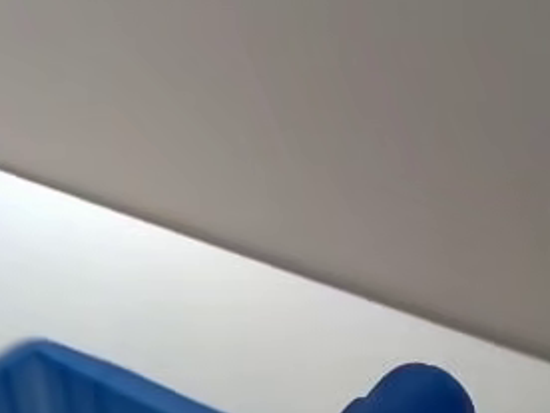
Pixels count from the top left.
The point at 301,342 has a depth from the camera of 53.2 centimetres.
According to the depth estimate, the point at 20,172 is 74.7 centimetres from the camera.
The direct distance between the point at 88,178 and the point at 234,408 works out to 30.1 centimetres.
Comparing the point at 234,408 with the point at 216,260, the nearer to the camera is the point at 234,408.
